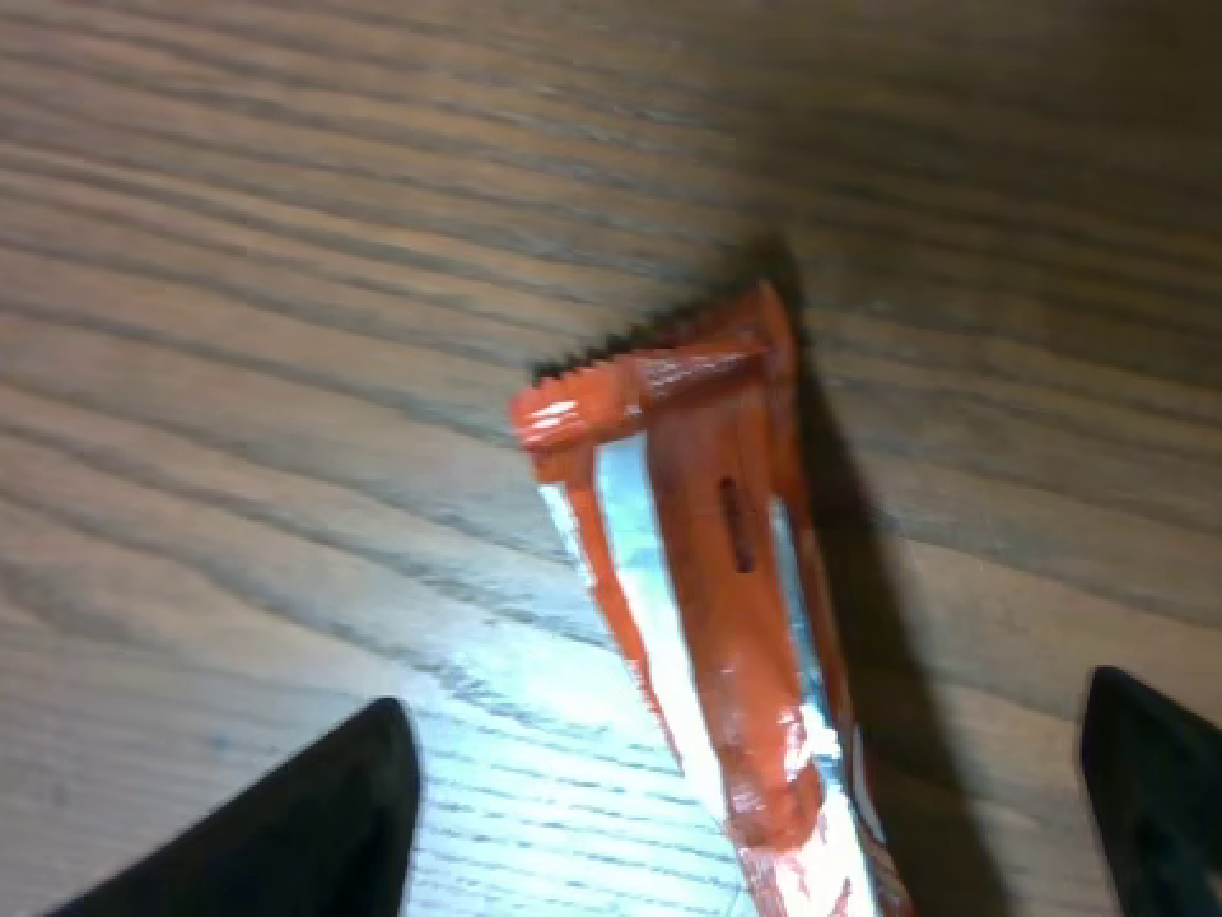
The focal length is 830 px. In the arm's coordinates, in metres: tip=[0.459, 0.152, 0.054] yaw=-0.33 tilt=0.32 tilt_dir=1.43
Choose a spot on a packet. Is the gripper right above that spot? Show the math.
Packet: pixel (660, 431)
Where the gripper would land: (738, 673)
Gap right in the picture ≈ -0.013 m
Gap up in the picture ≈ 0.035 m
Picture right, in the arm's axes = (cos(yaw), sin(yaw)) = (cos(-0.33), sin(-0.33)) = (0.946, -0.324)
Picture up, in the arm's axes = (-sin(yaw), cos(yaw)) = (0.324, 0.946)
Move = gap right × picture right + gap up × picture up = -0.013 × (0.946, -0.324) + 0.035 × (0.324, 0.946) = (-0.001, 0.037) m
Goal = tip + move = (0.459, 0.152) + (-0.001, 0.037) = (0.458, 0.189) m
Length of the move = √((-0.001)² + 0.037²) = 0.037 m
Lined up (within 0.02 m)? 0.037 ≥ 0.02, so no
